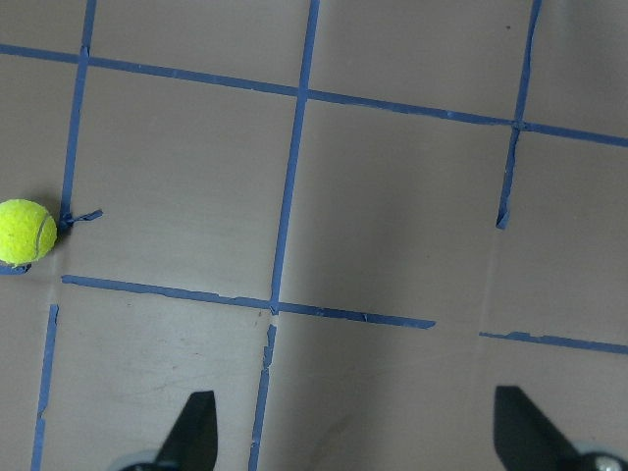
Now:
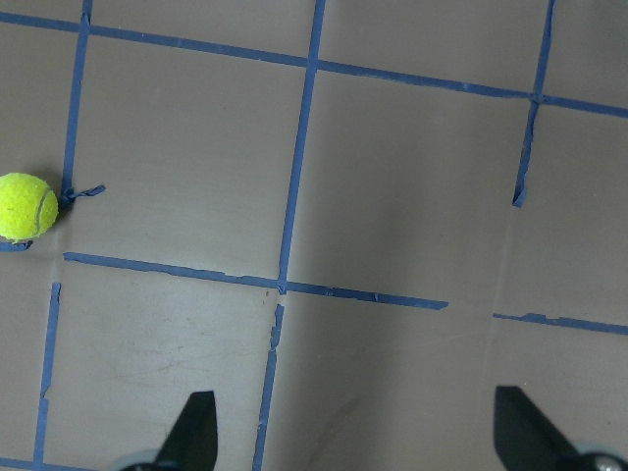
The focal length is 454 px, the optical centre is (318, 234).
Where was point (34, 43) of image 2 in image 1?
[35, 74]
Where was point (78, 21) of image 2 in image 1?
[77, 52]
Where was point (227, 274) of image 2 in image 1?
[220, 295]
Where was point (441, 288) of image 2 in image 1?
[428, 308]
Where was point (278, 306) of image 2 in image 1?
[270, 326]
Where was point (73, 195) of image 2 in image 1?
[71, 220]
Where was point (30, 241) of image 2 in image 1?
[29, 265]
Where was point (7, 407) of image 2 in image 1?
[4, 428]
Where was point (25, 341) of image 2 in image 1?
[22, 363]
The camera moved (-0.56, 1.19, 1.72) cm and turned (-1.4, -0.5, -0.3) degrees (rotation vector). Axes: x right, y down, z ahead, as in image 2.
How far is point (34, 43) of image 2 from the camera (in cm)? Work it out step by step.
Match in image 1: (35, 74)
Lens distortion: small
Corrected for the turn = (35, 74) rotated by (1.4, 0.5, 0.3) degrees = (39, 61)
Parallax in y = 61 - 43 = 18 px
Pixels from centre = 61 - 234 = -173 px
Depth = (focal length * move down - pixels from centre * move ahead) / parallax = (454 * 1.19 - (-173) * 1.72) / 18 = (540.26 - (-297.56)) / 18 = 837.82 / 18 = 46.5 cm
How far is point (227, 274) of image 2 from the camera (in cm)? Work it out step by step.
Match in image 1: (220, 295)
Lens distortion: small
Corrected for the turn = (220, 295) rotated by (1.4, 0.5, 0.3) degrees = (224, 283)
Parallax in y = 283 - 274 = 9 px, too small to triangulate
Estimated depth ~ 49.5 cm
